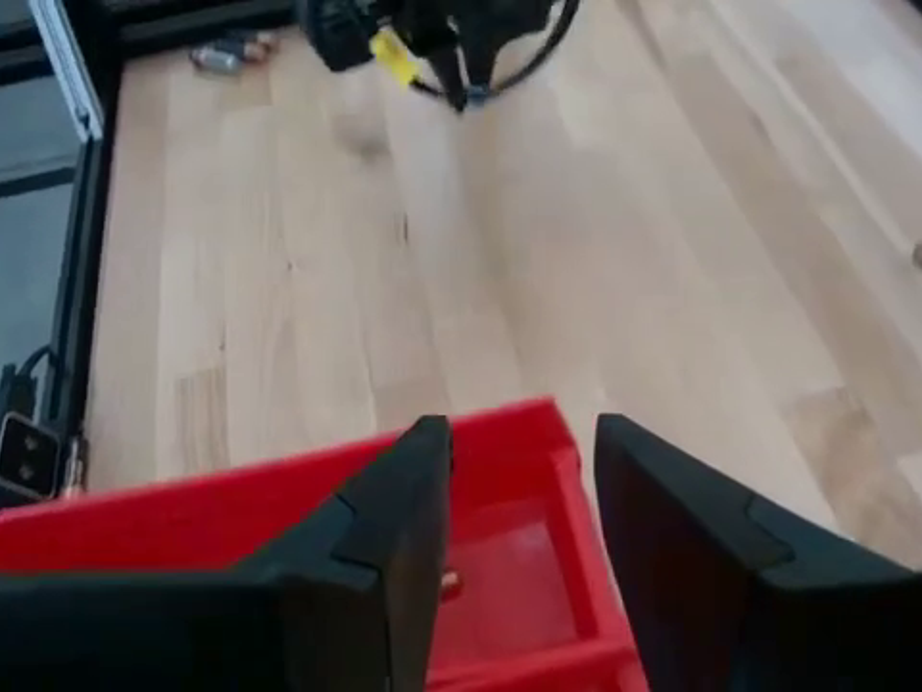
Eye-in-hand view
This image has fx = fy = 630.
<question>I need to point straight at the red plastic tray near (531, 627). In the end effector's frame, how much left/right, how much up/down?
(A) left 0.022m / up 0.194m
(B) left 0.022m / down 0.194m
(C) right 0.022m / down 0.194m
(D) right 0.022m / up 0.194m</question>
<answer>(C) right 0.022m / down 0.194m</answer>
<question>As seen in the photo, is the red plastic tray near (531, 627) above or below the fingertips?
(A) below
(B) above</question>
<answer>(A) below</answer>
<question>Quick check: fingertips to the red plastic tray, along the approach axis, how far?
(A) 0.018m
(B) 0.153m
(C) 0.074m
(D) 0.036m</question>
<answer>(B) 0.153m</answer>
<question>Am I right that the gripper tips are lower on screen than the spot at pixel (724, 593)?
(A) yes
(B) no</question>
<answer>(B) no</answer>
